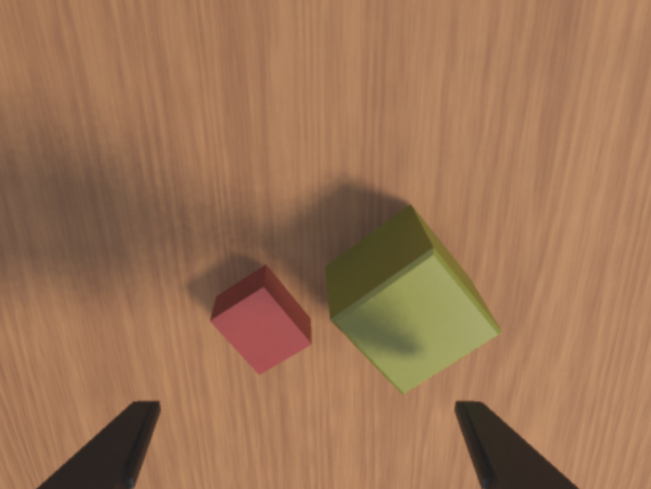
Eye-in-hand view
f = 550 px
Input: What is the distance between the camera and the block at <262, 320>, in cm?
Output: 20.1 cm.
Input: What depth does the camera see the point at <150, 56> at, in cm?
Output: 17.8 cm.
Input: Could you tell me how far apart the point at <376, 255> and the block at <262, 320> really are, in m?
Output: 0.048 m.
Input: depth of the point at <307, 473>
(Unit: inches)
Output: 10.2 in.
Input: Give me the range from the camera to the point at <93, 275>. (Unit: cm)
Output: 21.0 cm.
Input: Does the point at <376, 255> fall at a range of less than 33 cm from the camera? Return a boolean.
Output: True
